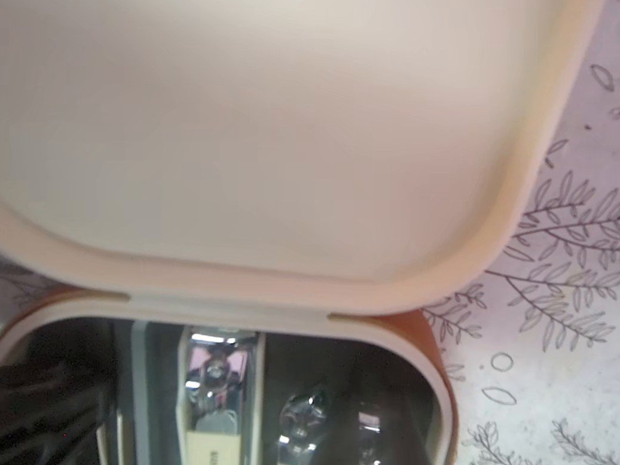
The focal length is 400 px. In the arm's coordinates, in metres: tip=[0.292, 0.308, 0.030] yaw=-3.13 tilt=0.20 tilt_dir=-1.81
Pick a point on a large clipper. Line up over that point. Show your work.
Large clipper: pixel (219, 427)
Going straight down, the gripper lands at: (365, 363)
Error right in the image: about -0.036 m
Error up in the image: about -0.004 m
Image right, in the arm's axes = (cos(yaw), sin(yaw)) = (cos(-3.13), sin(-3.13)) = (-1.000, -0.012)
Image up, in the arm's axes = (-sin(yaw), cos(yaw)) = (0.012, -1.000)
Move = error right * image right + error up * image up = -0.036 * (-1.000, -0.012) + (-0.004) * (0.012, -1.000) = (0.036, 0.004) m
Target = tip + move = (0.292, 0.308) + (0.036, 0.004) = (0.328, 0.312) m
Distance to move = sqrt(0.036^2 + 0.004^2) = 0.036 m
Lined up to begin with (within 0.02 m)? 0.036 >= 0.02, so no
